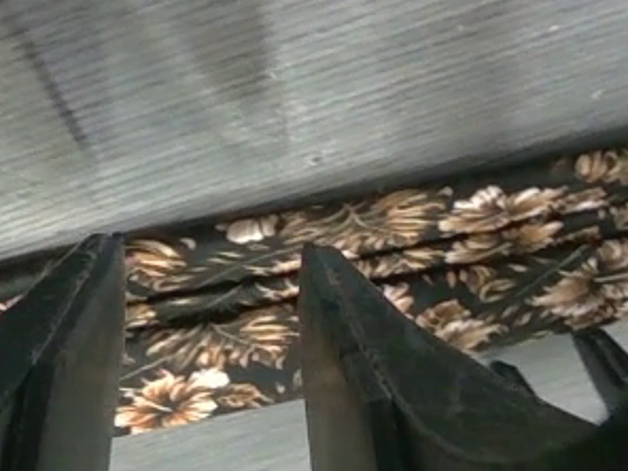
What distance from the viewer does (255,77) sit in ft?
0.465

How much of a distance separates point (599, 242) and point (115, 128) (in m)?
0.112

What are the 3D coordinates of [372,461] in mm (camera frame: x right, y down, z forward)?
(4, 18, 75)

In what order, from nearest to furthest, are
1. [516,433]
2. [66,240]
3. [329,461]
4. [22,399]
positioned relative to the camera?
[516,433]
[22,399]
[329,461]
[66,240]

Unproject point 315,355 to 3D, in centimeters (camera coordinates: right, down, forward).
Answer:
(0.0, 1.5, 11.7)

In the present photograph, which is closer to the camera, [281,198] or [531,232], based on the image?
[281,198]

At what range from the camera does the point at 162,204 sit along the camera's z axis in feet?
0.530

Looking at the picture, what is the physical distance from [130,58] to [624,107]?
0.097 m

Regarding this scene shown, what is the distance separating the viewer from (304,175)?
6.54 inches

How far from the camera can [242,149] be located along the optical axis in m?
0.155

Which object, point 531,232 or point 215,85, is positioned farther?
point 531,232

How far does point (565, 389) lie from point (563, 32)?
16.0 cm

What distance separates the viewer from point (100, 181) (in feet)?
0.497

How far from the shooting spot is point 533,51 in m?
0.156

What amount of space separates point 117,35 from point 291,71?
0.029m

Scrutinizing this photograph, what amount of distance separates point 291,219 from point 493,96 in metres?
0.043

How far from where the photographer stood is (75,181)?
150 millimetres

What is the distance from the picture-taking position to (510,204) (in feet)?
0.605

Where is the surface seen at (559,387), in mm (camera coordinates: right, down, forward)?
(72, 44, 288)

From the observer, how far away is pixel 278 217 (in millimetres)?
174

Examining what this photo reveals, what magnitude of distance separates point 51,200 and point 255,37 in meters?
0.046

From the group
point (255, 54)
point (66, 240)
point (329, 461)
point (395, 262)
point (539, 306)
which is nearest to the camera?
point (329, 461)

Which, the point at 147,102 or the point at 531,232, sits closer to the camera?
the point at 147,102
